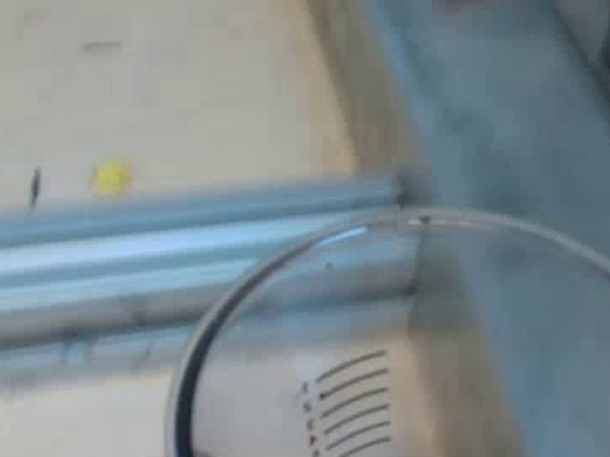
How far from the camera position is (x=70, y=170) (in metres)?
0.31

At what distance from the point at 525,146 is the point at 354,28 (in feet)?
0.25

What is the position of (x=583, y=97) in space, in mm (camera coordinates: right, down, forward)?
(69, -32, 253)

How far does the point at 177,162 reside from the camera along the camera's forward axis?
311 mm

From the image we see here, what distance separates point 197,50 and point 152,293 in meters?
0.13

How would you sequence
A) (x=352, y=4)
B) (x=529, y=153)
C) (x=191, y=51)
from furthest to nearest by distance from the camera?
(x=191, y=51) → (x=352, y=4) → (x=529, y=153)

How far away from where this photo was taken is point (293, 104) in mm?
333

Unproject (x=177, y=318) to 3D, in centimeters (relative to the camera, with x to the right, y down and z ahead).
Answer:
(-3.1, 2.2, 25.0)

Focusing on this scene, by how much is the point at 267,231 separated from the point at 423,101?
49 millimetres

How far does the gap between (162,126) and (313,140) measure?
4.6 cm

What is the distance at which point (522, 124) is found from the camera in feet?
0.81

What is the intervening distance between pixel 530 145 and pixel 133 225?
0.316ft

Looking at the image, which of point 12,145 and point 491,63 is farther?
point 12,145

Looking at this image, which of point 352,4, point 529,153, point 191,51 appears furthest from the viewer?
point 191,51

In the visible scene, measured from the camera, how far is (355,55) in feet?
0.97

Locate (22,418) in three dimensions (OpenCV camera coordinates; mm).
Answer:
(-66, 45, 245)

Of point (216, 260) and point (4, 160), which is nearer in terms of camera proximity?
point (216, 260)

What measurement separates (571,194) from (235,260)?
0.263ft

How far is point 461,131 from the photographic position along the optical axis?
0.24 meters

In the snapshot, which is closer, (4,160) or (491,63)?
(491,63)

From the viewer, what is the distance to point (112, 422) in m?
0.24

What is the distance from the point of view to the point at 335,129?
323 millimetres

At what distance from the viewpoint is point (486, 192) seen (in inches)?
8.99
